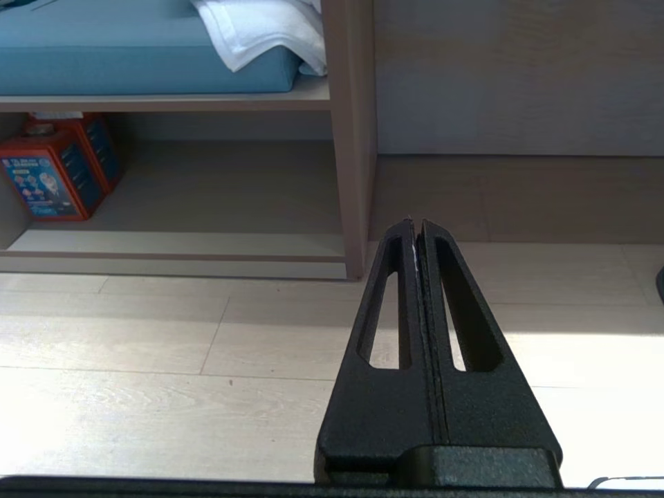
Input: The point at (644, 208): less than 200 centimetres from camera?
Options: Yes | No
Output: Yes
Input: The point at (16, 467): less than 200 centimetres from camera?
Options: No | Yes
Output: Yes
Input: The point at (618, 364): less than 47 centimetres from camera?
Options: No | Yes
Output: No
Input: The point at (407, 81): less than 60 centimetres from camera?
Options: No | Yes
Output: No
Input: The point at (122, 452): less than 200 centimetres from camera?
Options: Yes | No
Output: Yes
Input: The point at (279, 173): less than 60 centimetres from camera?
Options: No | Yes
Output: No
